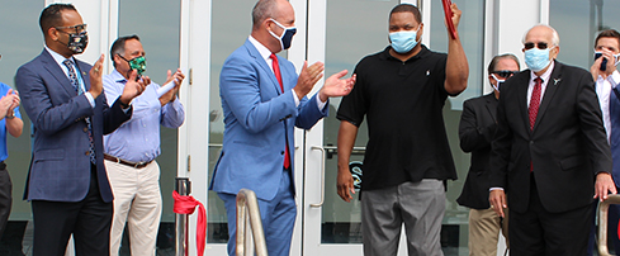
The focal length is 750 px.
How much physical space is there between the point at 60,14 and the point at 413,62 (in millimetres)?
1741

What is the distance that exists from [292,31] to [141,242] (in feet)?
6.36

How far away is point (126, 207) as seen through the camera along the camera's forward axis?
4.58m

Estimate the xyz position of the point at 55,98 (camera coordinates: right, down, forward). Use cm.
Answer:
(-115, -13, 344)

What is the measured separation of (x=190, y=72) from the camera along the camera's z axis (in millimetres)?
5698

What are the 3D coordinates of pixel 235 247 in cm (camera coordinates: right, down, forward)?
(-31, 50, 310)

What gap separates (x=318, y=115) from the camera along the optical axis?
3584mm

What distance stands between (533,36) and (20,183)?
3943 millimetres

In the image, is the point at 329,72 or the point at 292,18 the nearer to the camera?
the point at 292,18

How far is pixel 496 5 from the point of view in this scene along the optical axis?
6085 millimetres

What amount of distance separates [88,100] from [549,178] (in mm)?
2232

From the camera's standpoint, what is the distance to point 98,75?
3334 millimetres

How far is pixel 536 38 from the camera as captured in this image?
12.5 ft

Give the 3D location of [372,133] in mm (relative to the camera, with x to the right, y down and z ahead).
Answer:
(329, 30, 3928)

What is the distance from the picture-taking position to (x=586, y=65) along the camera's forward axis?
6283mm

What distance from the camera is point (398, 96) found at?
152 inches

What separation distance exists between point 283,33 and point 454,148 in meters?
3.03

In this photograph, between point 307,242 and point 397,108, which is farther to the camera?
point 307,242

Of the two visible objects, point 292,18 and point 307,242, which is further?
point 307,242

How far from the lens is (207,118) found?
5717 mm

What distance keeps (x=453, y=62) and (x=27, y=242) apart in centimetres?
371
